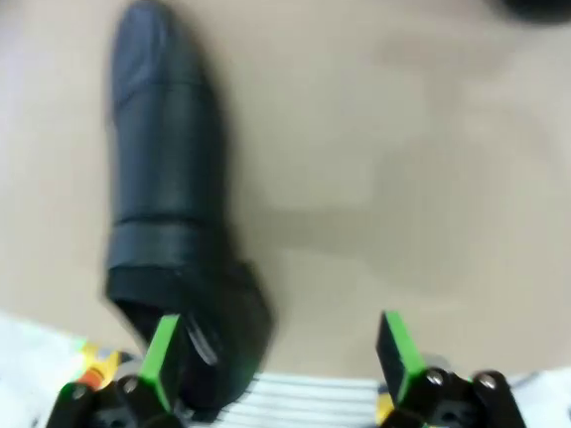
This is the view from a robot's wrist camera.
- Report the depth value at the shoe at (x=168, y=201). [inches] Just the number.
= 7.3
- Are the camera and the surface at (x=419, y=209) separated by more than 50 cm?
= No
